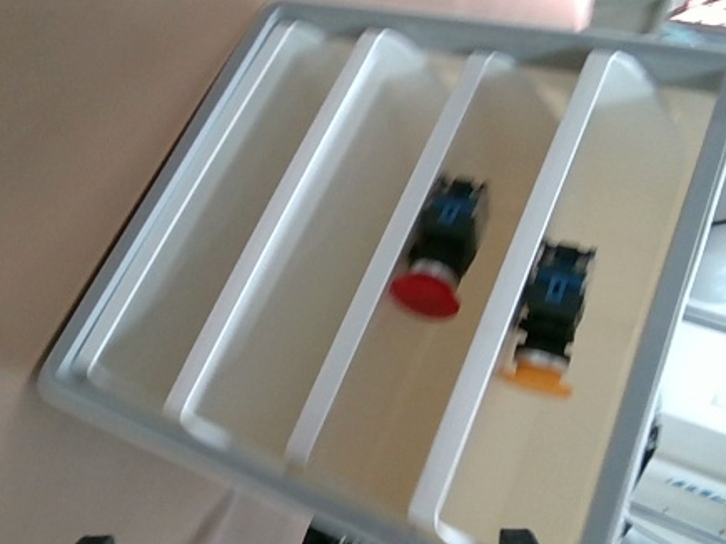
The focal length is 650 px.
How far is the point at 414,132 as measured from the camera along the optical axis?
40.8cm

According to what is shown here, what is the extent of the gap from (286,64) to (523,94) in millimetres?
149

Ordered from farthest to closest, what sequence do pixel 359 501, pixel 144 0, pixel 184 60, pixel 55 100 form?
pixel 184 60, pixel 144 0, pixel 55 100, pixel 359 501

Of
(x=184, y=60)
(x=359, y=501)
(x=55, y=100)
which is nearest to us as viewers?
(x=359, y=501)

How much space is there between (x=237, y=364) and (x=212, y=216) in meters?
0.098

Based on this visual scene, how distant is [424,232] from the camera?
357mm

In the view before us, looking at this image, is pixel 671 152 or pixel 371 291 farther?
pixel 671 152

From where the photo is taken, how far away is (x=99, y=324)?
0.347 metres

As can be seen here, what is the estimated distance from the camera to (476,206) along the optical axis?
362 mm

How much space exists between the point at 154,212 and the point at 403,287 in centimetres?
14.8

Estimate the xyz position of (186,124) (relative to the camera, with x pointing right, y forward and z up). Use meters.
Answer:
(-0.108, 0.397, 0.090)

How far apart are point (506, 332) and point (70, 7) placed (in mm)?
259

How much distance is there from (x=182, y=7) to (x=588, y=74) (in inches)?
8.86

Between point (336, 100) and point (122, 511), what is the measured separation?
0.316 m

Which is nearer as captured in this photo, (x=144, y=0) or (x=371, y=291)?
(x=371, y=291)

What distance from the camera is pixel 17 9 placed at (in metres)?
0.282

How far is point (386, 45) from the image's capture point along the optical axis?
1.309 ft

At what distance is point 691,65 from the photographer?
344mm

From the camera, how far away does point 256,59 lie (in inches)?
16.04

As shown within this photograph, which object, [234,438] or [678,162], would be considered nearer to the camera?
[234,438]

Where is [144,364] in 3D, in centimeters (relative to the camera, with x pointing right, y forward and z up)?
(-12.0, 34.9, -5.1)

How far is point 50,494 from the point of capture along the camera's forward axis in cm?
37.6

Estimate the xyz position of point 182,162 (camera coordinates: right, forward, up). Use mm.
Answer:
(-106, 382, 64)
